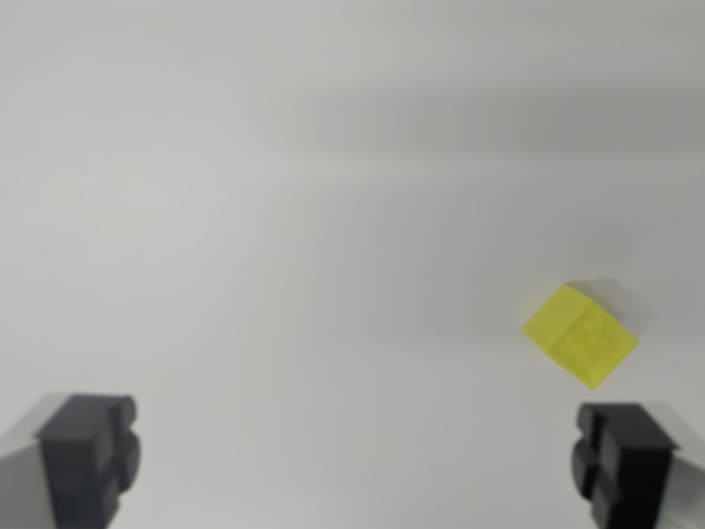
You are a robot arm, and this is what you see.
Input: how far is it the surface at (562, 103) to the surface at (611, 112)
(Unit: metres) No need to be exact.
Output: about 0.04 metres
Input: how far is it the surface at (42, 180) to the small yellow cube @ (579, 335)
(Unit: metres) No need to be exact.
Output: about 0.44 metres
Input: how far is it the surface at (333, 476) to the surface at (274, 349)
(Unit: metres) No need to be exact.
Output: about 0.13 metres
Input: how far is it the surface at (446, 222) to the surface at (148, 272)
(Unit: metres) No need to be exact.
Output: about 0.25 metres
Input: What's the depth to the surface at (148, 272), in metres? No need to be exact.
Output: about 0.46 metres
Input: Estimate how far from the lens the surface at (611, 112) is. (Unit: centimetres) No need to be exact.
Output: about 45 centimetres
